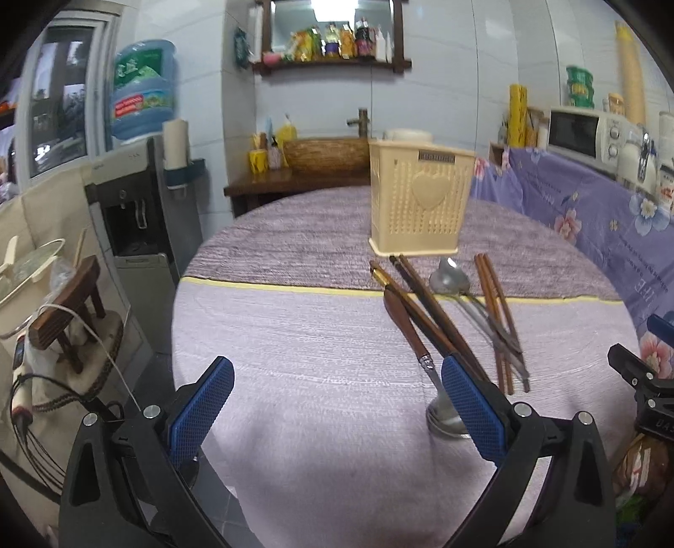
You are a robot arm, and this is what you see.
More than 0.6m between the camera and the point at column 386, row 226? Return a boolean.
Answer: False
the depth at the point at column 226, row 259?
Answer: ~35.4cm
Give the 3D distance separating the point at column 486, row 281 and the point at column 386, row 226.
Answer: ~15.1cm
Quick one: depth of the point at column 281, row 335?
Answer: ~22.9cm
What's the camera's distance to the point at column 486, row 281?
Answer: ~29.3cm
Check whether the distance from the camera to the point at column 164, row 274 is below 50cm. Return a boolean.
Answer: False
